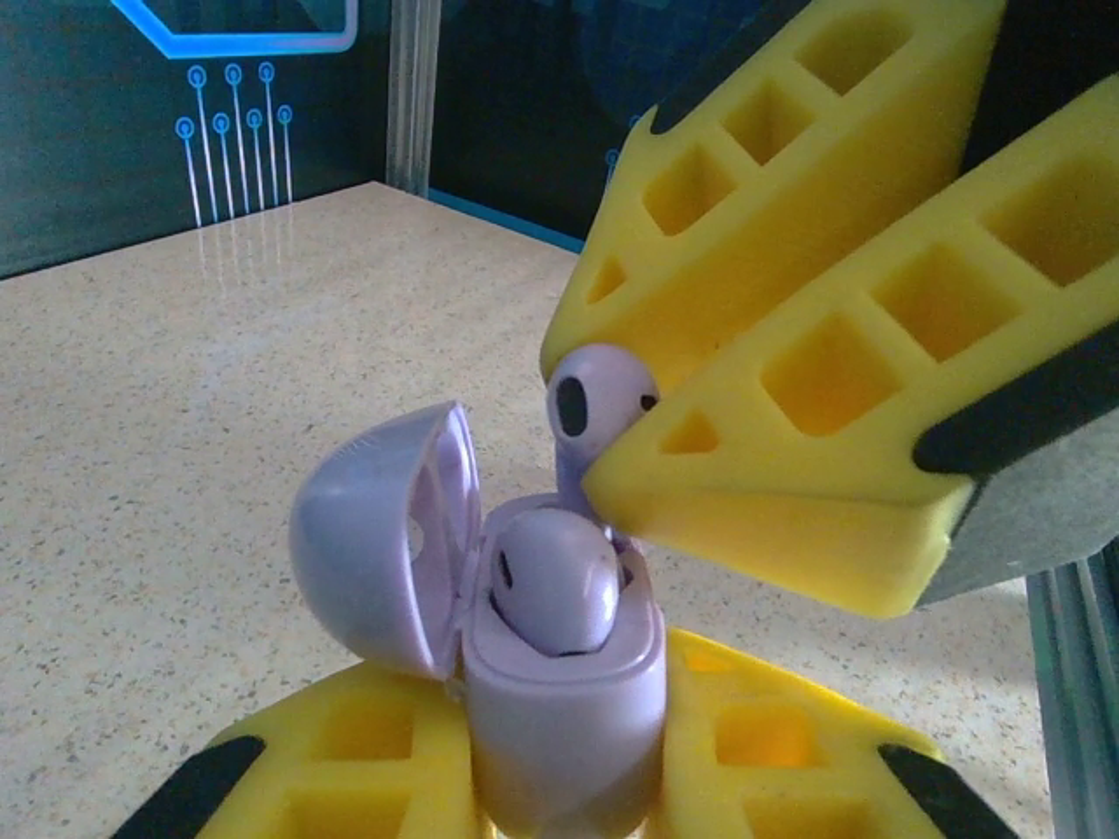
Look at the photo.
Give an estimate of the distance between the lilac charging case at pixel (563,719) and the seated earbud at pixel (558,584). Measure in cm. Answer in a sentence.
They're about 1.2 cm apart.

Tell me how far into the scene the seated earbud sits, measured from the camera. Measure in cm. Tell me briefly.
Somewhere near 6.4 cm.

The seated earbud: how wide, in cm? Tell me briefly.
Somewhere near 1.3 cm.

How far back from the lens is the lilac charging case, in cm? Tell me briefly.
Looks like 5.8 cm.

